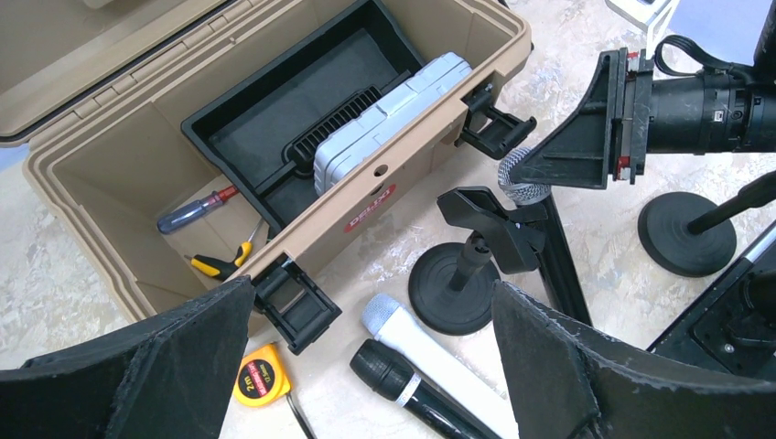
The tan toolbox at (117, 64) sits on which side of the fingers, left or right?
Left
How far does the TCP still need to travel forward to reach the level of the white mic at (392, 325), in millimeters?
115 mm
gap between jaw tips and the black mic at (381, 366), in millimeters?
283 mm
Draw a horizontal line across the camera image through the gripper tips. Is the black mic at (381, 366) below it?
Yes
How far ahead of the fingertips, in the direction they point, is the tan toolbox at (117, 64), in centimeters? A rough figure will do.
27 cm
